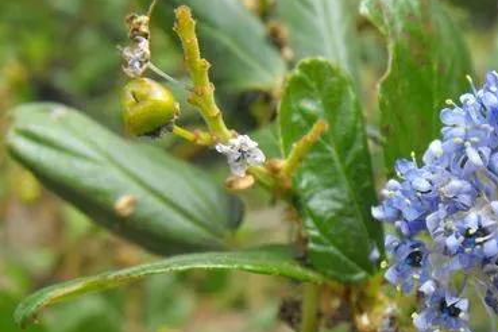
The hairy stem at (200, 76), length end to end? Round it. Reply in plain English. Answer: It's 1 cm long.
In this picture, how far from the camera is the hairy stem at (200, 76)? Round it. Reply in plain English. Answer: About 11 cm from the camera.
